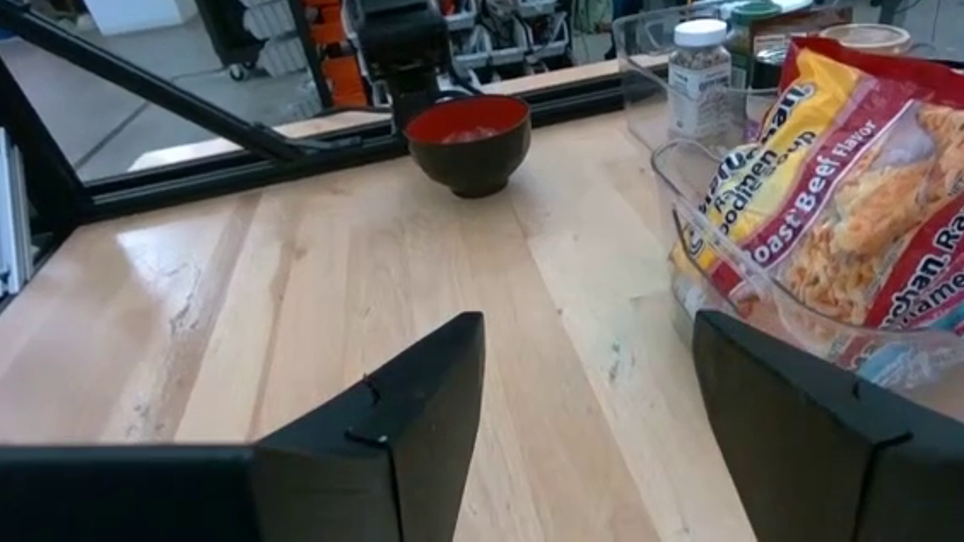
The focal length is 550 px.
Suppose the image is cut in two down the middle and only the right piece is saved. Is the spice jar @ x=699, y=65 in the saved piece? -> yes
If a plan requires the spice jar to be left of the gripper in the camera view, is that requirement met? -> no
